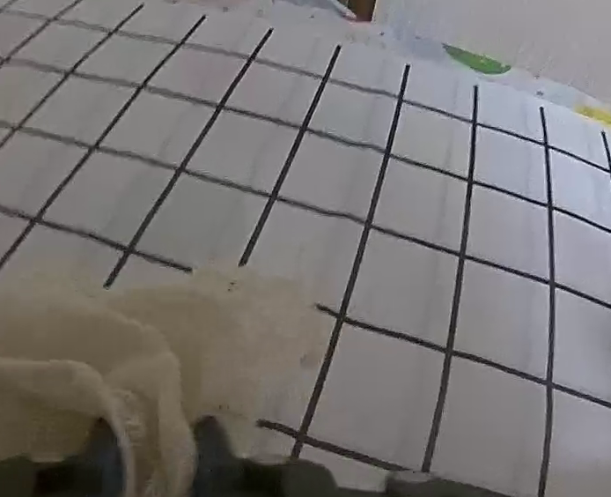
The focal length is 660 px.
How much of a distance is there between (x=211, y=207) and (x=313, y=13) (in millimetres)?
183

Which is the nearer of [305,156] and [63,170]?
[63,170]

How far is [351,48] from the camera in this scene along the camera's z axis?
34.7 centimetres

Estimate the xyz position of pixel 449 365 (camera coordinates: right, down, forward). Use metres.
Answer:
(0.048, 0.037, 0.211)

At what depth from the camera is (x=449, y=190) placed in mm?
274

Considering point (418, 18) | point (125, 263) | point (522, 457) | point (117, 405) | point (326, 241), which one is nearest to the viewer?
point (117, 405)

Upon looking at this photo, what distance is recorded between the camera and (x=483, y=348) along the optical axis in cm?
21.8

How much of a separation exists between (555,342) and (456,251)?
0.05 metres

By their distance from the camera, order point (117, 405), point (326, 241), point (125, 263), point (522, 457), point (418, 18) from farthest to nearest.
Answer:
point (418, 18), point (326, 241), point (125, 263), point (522, 457), point (117, 405)

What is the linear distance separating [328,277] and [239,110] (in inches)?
3.98

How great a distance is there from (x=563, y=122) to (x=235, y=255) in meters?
0.21

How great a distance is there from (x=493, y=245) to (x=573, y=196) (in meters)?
0.06

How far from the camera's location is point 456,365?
8.32 inches

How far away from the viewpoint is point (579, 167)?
30.5cm

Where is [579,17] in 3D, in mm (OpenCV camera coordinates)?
(462, -370, 960)

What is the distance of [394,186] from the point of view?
0.27m

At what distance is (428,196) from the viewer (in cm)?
26.9

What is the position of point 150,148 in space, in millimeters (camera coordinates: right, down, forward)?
(-63, -41, 262)

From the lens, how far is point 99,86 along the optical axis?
29.0cm

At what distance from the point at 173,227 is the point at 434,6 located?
90.1cm

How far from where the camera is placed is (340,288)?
0.23m

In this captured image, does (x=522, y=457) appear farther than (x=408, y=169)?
No

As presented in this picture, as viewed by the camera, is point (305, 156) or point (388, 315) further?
point (305, 156)
